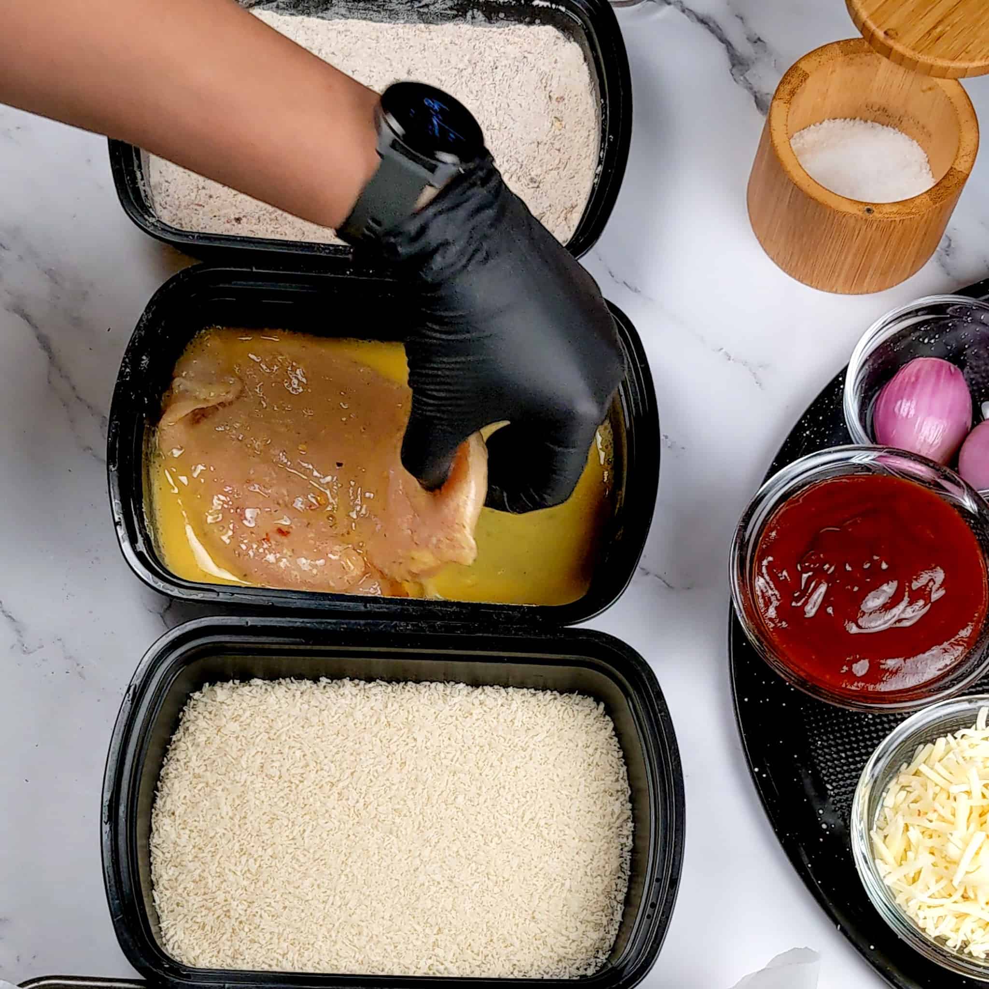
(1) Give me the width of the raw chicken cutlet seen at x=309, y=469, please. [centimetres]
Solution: roughly 10 centimetres
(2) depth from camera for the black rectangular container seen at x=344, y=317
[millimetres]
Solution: Around 692 millimetres.
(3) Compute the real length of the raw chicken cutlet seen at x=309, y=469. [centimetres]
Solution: Around 15 centimetres, longest side.
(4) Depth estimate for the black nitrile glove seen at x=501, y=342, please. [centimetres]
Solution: It's 56 centimetres away.
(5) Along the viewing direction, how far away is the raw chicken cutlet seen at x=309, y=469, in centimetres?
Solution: Maybe 69 centimetres.
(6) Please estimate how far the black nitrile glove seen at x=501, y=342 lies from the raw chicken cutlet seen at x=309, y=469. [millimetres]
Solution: The distance is about 156 millimetres.
